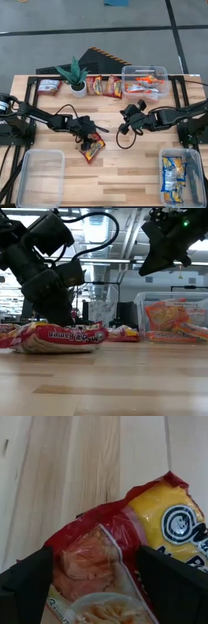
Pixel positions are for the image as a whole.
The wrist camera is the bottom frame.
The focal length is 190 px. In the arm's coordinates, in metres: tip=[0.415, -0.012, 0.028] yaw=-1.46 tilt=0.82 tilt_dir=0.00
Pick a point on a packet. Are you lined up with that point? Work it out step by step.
Packet: at (90, 557)
Where the gripper would land, going straight down: (95, 554)
Gap right in the picture ~ -0.005 m
Gap up in the picture ~ -0.005 m
Picture right, in the arm's axes = (cos(yaw), sin(yaw)) = (cos(-1.46), sin(-1.46)) = (0.111, -0.994)
Picture up, in the arm's axes = (-sin(yaw), cos(yaw)) = (0.994, 0.111)
Move = gap right * picture right + gap up * picture up = -0.005 * (0.111, -0.994) + (-0.005) * (0.994, 0.111) = (-0.006, 0.004) m
Target = tip + move = (0.415, -0.012) + (-0.006, 0.004) = (0.409, -0.008) m
Length of the move = sqrt((-0.006)**2 + 0.004**2) = 0.007 m
Lined up (within 0.02 m)? 0.007 < 0.02, so yes
